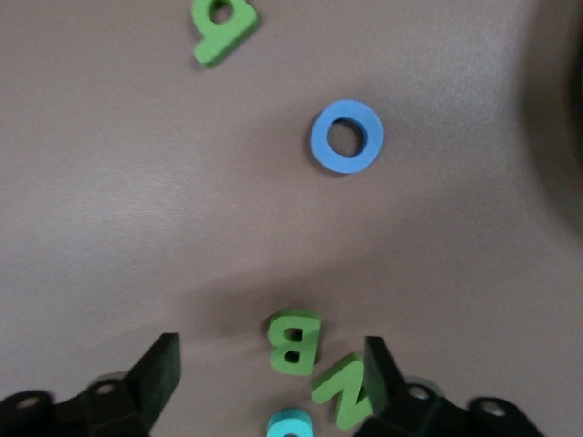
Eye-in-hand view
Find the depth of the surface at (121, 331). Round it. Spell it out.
eighteen centimetres
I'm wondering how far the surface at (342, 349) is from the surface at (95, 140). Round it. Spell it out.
sixteen centimetres
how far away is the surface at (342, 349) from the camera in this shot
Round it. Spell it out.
eighteen centimetres
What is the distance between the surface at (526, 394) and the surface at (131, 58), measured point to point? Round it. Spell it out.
twenty-seven centimetres
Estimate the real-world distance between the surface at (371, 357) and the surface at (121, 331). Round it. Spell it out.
twelve centimetres
